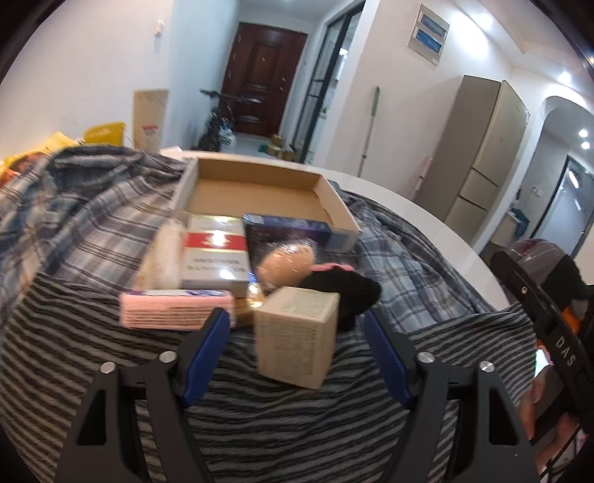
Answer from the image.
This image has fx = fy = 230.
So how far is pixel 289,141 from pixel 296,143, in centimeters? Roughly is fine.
Around 38 cm.

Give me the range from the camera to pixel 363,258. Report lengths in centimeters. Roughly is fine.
30 cm from the camera.

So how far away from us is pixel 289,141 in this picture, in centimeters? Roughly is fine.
318 cm or so.

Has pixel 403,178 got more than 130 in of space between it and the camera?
Nope

